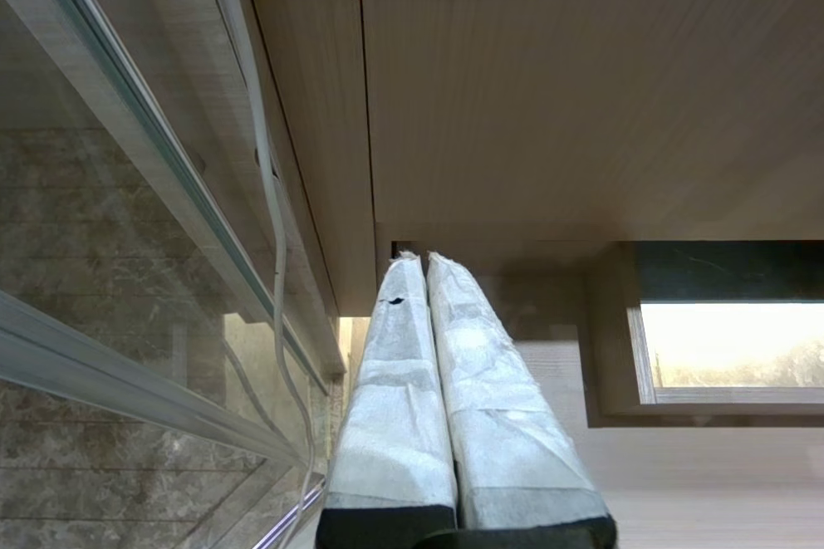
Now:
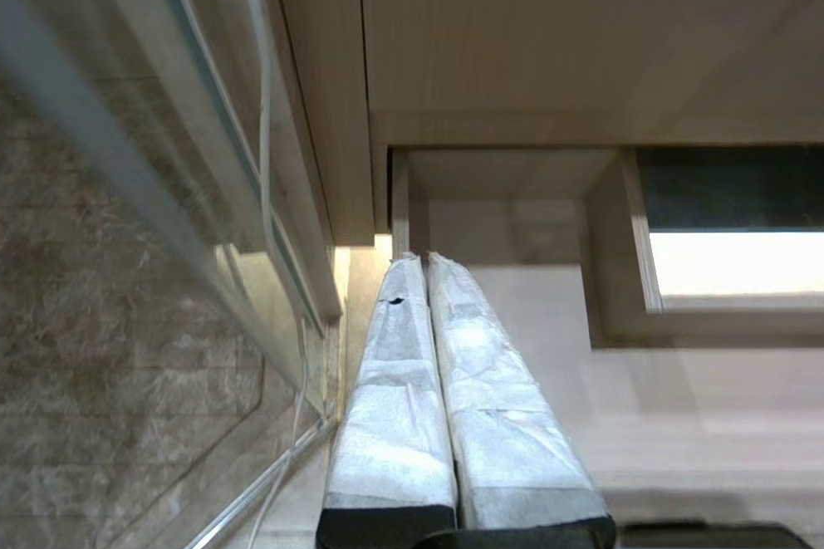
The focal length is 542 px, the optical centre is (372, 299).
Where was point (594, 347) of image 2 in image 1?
[590, 425]
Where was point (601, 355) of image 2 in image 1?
[598, 432]
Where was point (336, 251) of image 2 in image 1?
[340, 319]
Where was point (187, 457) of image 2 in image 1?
[195, 512]
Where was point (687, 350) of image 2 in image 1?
[682, 427]
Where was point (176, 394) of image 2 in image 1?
[184, 449]
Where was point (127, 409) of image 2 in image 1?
[136, 463]
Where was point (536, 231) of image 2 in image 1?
[536, 306]
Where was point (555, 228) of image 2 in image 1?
[555, 303]
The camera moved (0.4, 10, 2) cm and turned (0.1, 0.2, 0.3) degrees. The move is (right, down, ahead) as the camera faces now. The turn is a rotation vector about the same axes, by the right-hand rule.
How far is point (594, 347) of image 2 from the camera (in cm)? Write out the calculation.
In image 1: (590, 425)
Lens distortion: small
Corrected for the turn = (590, 425) rotated by (-0.1, -0.2, -0.3) degrees = (589, 425)
Parallax in y = 425 - 347 = 78 px
Pixels from centre = 425 - 299 = 126 px
Depth = (focal length × move down - pixels from centre × move ahead) / parallax = (542 × 10 - 126 × 2) / 78 = (5420 - 252) / 78 = 5168 / 78 = 66.3 cm
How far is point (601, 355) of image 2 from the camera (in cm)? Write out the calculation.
In image 1: (598, 432)
Lens distortion: small
Corrected for the turn = (598, 432) rotated by (-0.1, -0.2, -0.3) degrees = (597, 432)
Parallax in y = 432 - 355 = 77 px
Pixels from centre = 432 - 299 = 133 px
Depth = (focal length × move down - pixels from centre × move ahead) / parallax = (542 × 10 - 133 × 2) / 77 = (5420 - 266) / 77 = 5154 / 77 = 66.9 cm
